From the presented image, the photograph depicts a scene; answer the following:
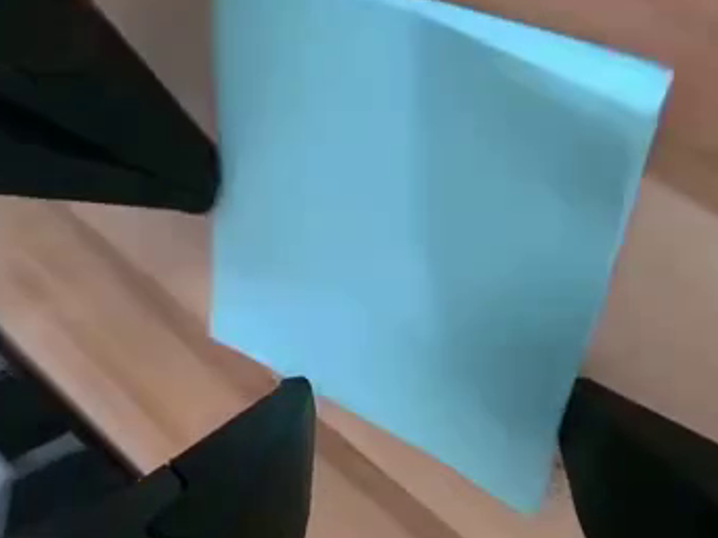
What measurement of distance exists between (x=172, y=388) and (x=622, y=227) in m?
0.126

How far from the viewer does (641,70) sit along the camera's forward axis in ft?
0.251

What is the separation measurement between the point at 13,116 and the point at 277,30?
0.134 ft

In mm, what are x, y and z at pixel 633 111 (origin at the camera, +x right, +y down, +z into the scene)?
(32, -18, 79)

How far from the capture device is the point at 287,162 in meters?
0.119

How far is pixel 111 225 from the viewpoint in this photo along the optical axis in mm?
161

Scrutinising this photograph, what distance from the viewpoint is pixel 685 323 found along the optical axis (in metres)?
0.084

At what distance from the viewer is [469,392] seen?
0.114m

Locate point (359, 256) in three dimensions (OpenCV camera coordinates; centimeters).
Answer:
(0.0, -0.2, 11.8)

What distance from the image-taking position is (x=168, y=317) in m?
0.162

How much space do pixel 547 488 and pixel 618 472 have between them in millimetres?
29

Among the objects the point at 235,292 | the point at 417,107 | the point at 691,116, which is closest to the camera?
the point at 691,116

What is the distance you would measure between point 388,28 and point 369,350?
0.187ft

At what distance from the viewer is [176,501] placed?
0.064 metres

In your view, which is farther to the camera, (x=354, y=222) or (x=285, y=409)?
(x=354, y=222)

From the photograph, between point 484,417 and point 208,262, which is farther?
point 208,262

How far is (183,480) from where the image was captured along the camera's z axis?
6.8 centimetres

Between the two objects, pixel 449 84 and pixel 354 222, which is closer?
pixel 449 84

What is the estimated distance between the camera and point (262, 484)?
71mm

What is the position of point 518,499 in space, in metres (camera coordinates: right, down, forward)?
(0.028, 0.040, 0.116)

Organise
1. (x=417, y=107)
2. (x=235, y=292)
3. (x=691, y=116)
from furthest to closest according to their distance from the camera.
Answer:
(x=235, y=292) → (x=417, y=107) → (x=691, y=116)

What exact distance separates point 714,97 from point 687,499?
43mm
